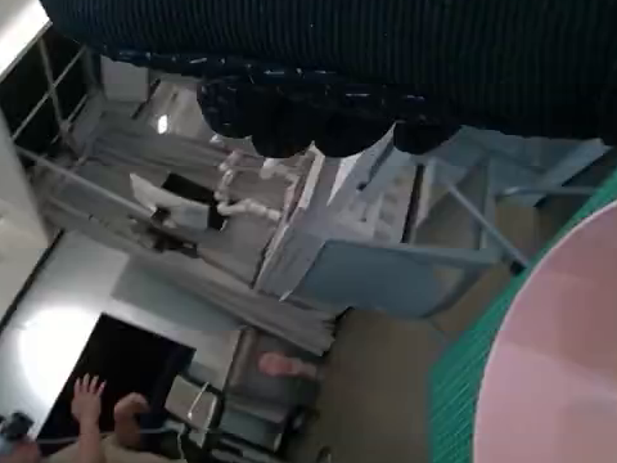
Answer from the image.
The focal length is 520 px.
Question: How much distance separates the camera from the point at column 361, row 58?
Answer: ~2.7 inches

Question: how far between the point at column 197, row 59 and the point at column 445, row 98
Answer: ~1.5 inches

Question: How far apart are the point at column 414, row 79 and the point at column 361, row 58 in real space, point to point?
Answer: ~0.3 inches

Question: Say how far the point at column 455, row 109 is from the point at column 594, row 23.
Answer: ~0.7 inches

